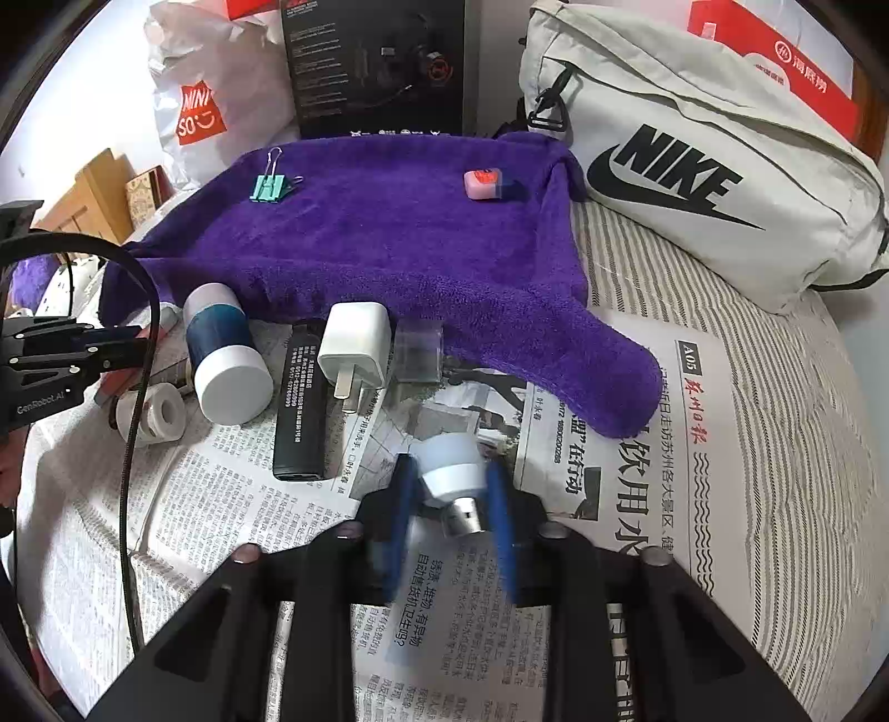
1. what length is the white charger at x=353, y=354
47 millimetres
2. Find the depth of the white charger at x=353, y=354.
129 millimetres
